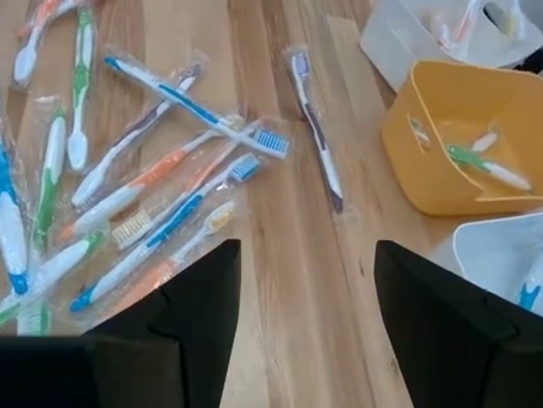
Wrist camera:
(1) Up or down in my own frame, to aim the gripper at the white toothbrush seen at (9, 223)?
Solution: down
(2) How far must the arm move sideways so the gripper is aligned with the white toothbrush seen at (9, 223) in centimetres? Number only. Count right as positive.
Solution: -17.4
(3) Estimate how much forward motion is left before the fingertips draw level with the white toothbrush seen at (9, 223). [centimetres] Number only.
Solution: 12.8
